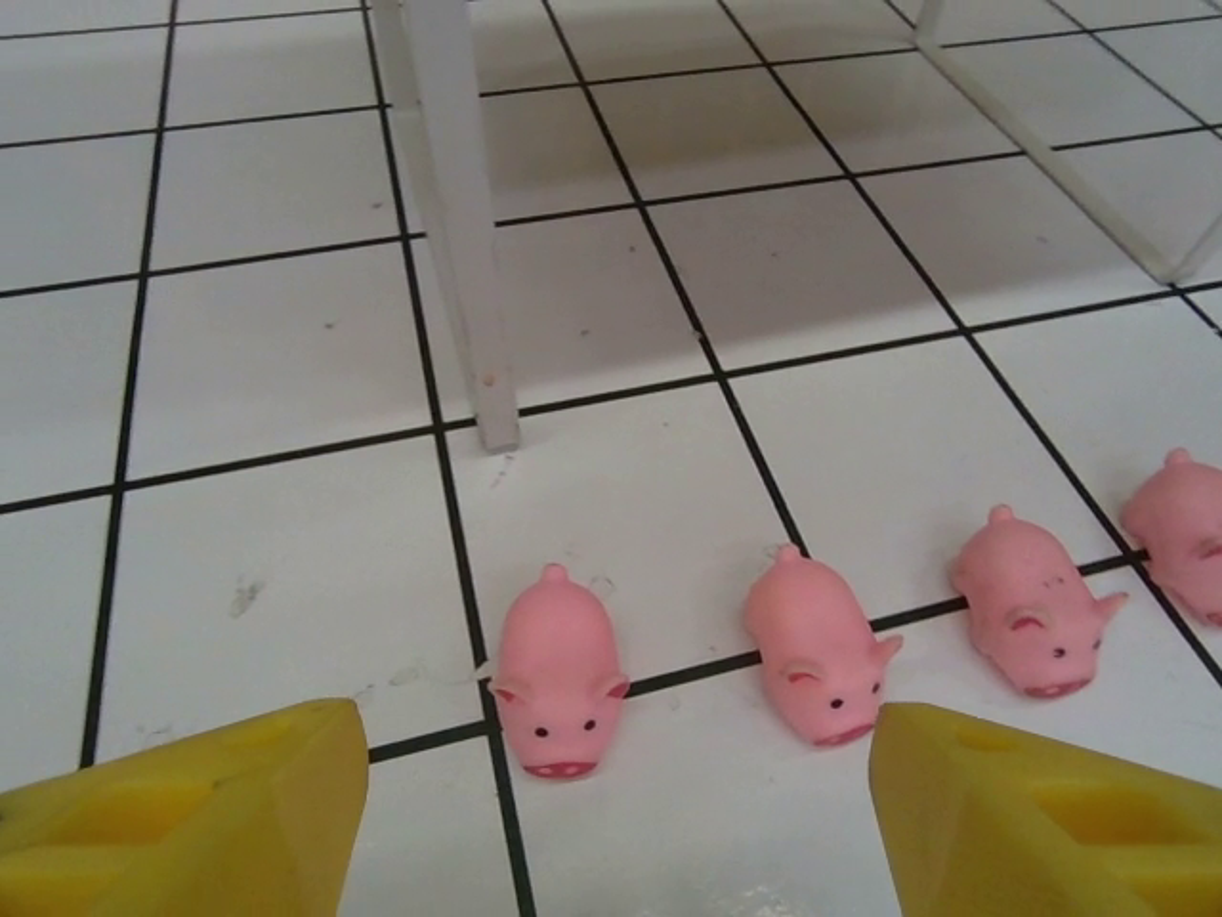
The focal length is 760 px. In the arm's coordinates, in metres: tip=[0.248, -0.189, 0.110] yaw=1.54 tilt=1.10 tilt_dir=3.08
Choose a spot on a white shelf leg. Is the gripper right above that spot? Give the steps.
White shelf leg: at (461, 230)
Where the gripper would land: (587, 869)
Error right in the picture ~ -0.035 m
Error up in the picture ~ 0.119 m
Picture right, in the arm's axes = (cos(yaw), sin(yaw)) = (cos(1.54), sin(1.54)) = (0.031, 1.000)
Picture up, in the arm's axes = (-sin(yaw), cos(yaw)) = (-1.000, 0.031)
Move = error right * picture right + error up * picture up = -0.035 * (0.031, 1.000) + 0.119 * (-1.000, 0.031) = (-0.120, -0.031) m
Target = tip + move = (0.248, -0.189) + (-0.120, -0.031) = (0.128, -0.220) m
Length of the move = sqrt((-0.120)**2 + (-0.031)**2) = 0.124 m
Lined up (within 0.02 m)? 0.124 >= 0.02, so no
